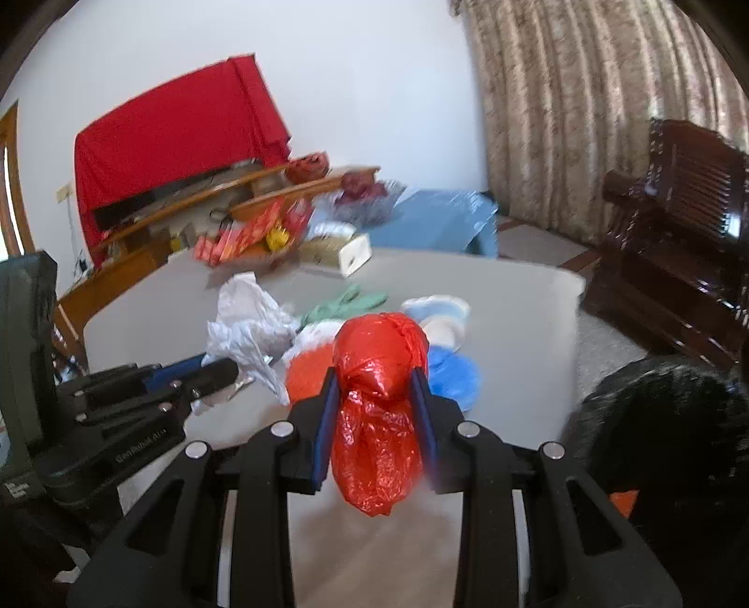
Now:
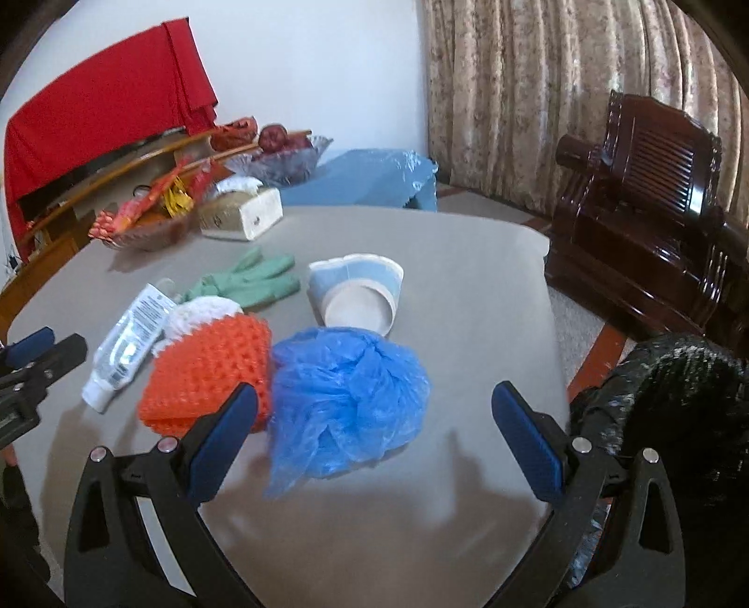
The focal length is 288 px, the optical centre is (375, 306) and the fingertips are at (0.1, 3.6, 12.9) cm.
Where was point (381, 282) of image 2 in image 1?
[455, 319]
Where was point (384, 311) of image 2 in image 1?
[456, 337]
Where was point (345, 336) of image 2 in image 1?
[434, 350]
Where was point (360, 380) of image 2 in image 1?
[441, 375]
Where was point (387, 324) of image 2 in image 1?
[457, 345]
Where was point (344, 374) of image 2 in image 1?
[433, 371]
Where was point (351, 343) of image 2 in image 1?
[437, 354]
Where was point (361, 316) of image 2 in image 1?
[440, 339]
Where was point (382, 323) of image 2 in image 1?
[454, 344]
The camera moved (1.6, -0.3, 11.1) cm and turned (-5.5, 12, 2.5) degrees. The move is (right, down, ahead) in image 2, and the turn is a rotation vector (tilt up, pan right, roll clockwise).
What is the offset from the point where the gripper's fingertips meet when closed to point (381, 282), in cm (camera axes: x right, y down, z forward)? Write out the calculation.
Same point in image 1: (455, 319)
Lens distortion: too large to triangulate
Depth ≈ 20.8 cm
Right of the camera = (x - centre x) · depth / focal length = (381 - 375) · 20.8 / 288 = 0.4 cm
Down from the camera = (y - centre y) · depth / focal length = (282 - 306) · 20.8 / 288 = -1.7 cm
From the fingertips = (right, down, depth) - fingertips = (0.4, -1.7, 20.8) - (0.1, 3.6, 12.9) = (0.3, -5.3, 7.9) cm
Between the fingers? no
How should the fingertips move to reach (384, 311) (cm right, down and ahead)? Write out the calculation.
Same point in image 1: (456, 337)
Lens distortion: too large to triangulate
Depth ≈ 19.9 cm
Right of the camera = (x - centre x) · depth / focal length = (384 - 375) · 19.9 / 288 = 0.6 cm
Down from the camera = (y - centre y) · depth / focal length = (311 - 306) · 19.9 / 288 = 0.3 cm
From the fingertips = (right, down, depth) - fingertips = (0.6, 0.3, 19.9) - (0.1, 3.6, 12.9) = (0.5, -3.3, 7.0) cm
Between the fingers? no
